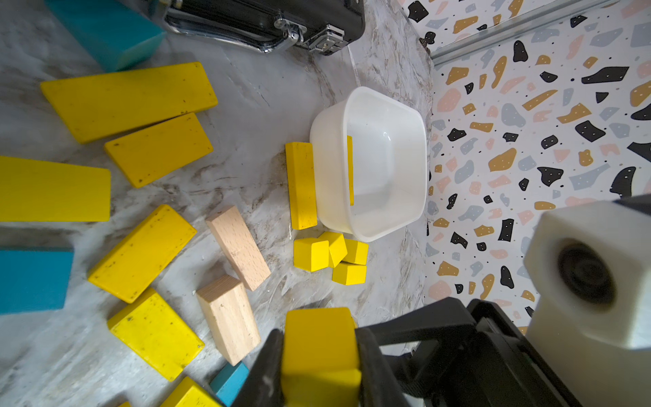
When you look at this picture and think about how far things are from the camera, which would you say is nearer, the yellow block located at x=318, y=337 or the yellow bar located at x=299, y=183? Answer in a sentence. In the comparison between the yellow block located at x=318, y=337 and the yellow bar located at x=299, y=183, the closer to the camera is the yellow block.
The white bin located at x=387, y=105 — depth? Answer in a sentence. Measured from the camera, the white bin located at x=387, y=105 is 30.1 centimetres away.
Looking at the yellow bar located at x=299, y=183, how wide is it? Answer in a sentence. Measured across, the yellow bar located at x=299, y=183 comes to 3.1 centimetres.
